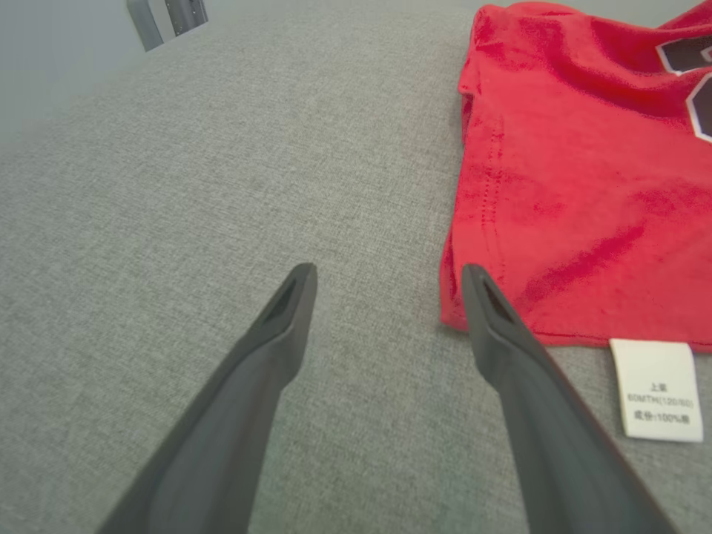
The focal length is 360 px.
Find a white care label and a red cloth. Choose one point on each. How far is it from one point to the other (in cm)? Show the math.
White care label: pixel (653, 362), depth ≈ 12.0 cm
Red cloth: pixel (653, 223), depth ≈ 15.3 cm
Difference in the image plane ≈ 5.7 cm
Depth difference = 15.3 − 12.0 = 3.3 cm
Distance = √(difference in the image plane² + depth difference²) = √(5.7² + 3.3²) = 6.6 cm
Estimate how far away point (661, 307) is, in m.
0.130
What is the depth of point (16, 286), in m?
0.141
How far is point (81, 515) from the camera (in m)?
0.102
